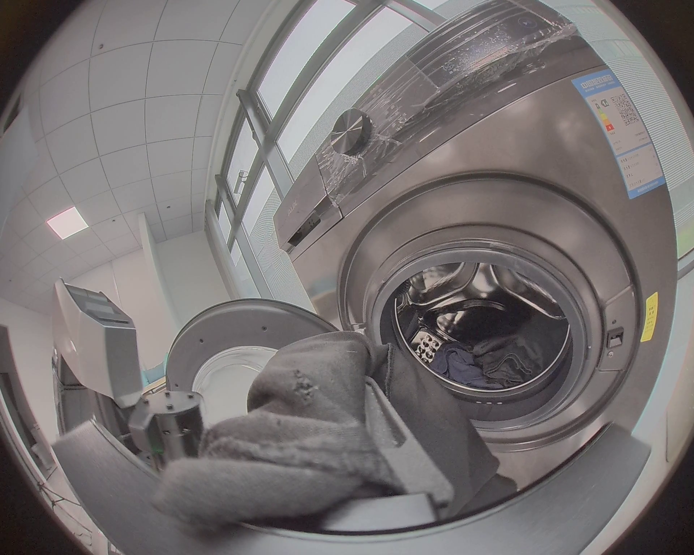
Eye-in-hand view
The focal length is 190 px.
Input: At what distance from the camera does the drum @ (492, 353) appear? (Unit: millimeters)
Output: Maybe 299 mm.
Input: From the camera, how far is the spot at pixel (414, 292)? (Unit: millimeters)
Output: About 574 mm from the camera.
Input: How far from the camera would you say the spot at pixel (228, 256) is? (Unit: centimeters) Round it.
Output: Maybe 289 cm.
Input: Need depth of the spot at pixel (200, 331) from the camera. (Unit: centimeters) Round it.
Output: It's about 28 cm away.
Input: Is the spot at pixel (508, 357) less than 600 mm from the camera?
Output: Yes.
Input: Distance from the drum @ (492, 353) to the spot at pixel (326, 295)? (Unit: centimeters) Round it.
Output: It comes to 36 cm.
